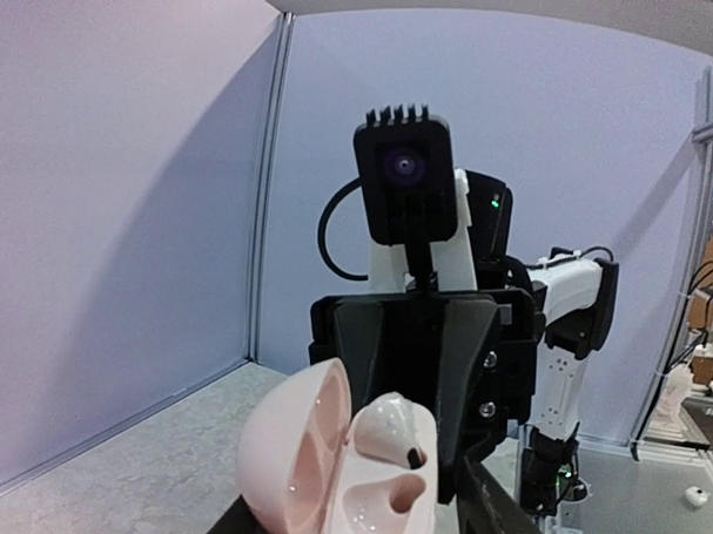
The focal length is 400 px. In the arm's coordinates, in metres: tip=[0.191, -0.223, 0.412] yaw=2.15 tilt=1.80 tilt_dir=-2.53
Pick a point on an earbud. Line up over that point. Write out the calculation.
Earbud: at (384, 437)
Going straight down, the gripper lands at: (374, 483)
Gap right in the picture ≈ 0.000 m
Gap up in the picture ≈ -0.006 m (measured parallel to the ground, though from here the point appears above the landing spot)
Picture right, in the arm's axes = (cos(yaw), sin(yaw)) = (cos(2.15), sin(2.15)) = (-0.547, 0.837)
Picture up, in the arm's axes = (-sin(yaw), cos(yaw)) = (-0.837, -0.547)
Move = gap right × picture right + gap up × picture up = 0.000 × (-0.547, 0.837) + (-0.006) × (-0.837, -0.547) = (0.005, 0.003) m
Goal = tip + move = (0.191, -0.223) + (0.005, 0.003) = (0.196, -0.220) m
Distance to move = √(0.005² + 0.003²) = 0.006 m
Lined up before moving (within 0.02 m)? 0.006 < 0.02, so yes
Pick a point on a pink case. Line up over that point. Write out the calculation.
Pink case: at (309, 487)
Going straight down, the gripper lands at: (374, 483)
Gap right in the picture ≈ -0.015 m
Gap up in the picture ≈ -0.020 m
Picture right, in the arm's axes = (cos(yaw), sin(yaw)) = (cos(2.15), sin(2.15)) = (-0.547, 0.837)
Picture up, in the arm's axes = (-sin(yaw), cos(yaw)) = (-0.837, -0.547)
Move = gap right × picture right + gap up × picture up = -0.015 × (-0.547, 0.837) + (-0.020) × (-0.837, -0.547) = (0.025, -0.002) m
Goal = tip + move = (0.191, -0.223) + (0.025, -0.002) = (0.216, -0.225) m
Distance to move = √(0.025² + (-0.002)²) = 0.025 m
Lined up before moving (within 0.02 m)? 0.025 ≥ 0.02, so no
